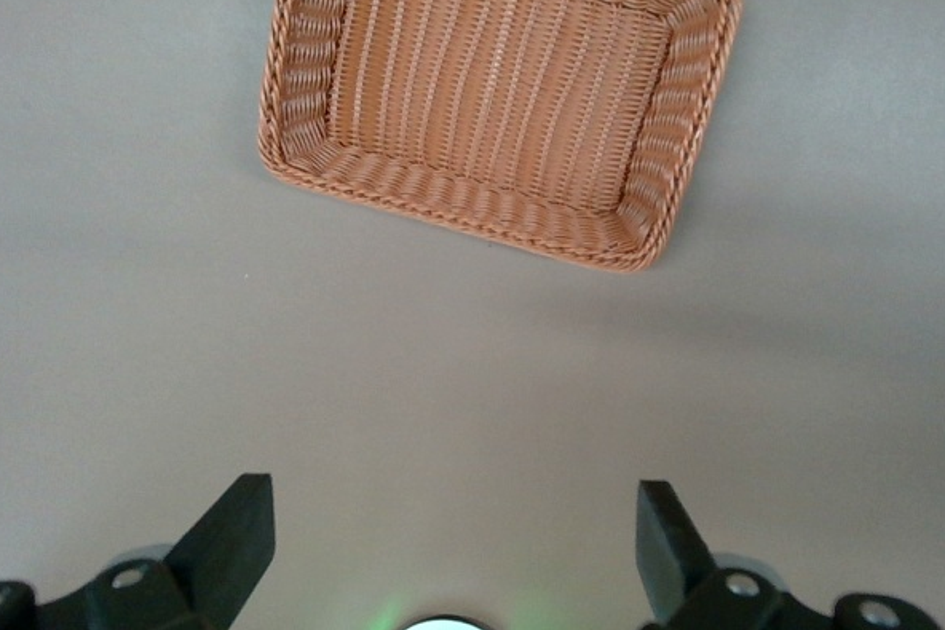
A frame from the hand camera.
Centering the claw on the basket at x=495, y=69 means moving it 0.010 meters right and 0.211 meters up.
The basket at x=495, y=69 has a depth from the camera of 0.534 meters.
